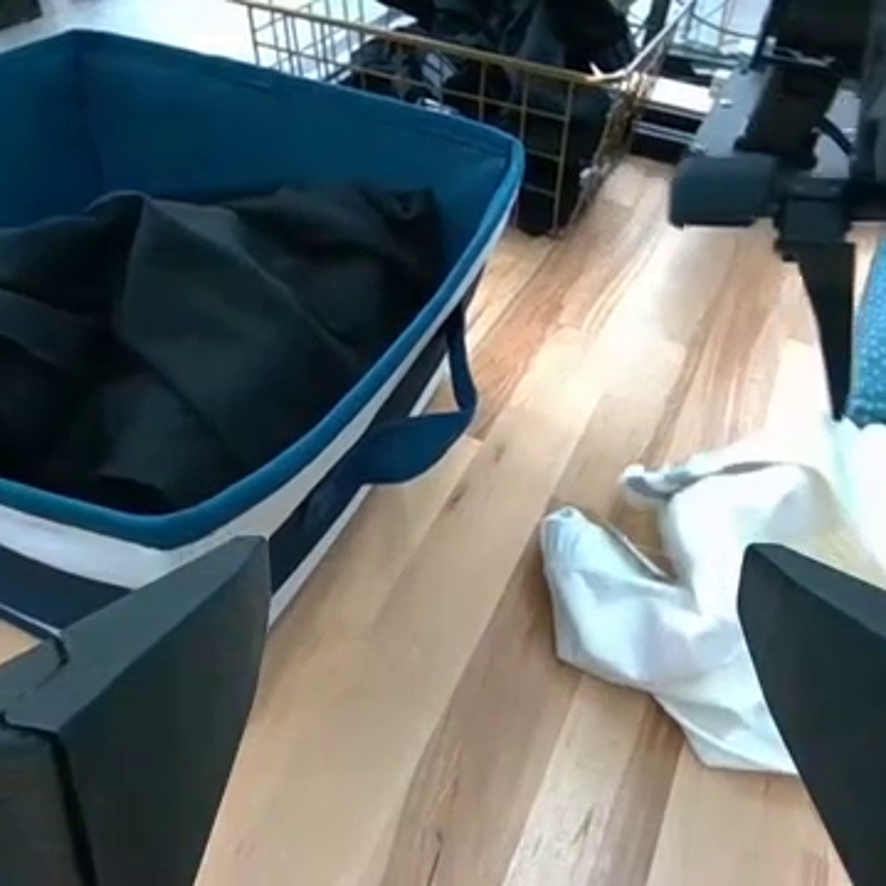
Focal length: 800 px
Prompt: How far should you strafe to line up with the black cloth at (x=117, y=346) in inches? Round it. Return JSON. Use signs: + is right.
Response: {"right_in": -6}

Prompt: how much further forward from the jaw tips to the black cloth at (x=117, y=346)
Give it in inches. Round it. Return JSON.
Response: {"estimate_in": 10}

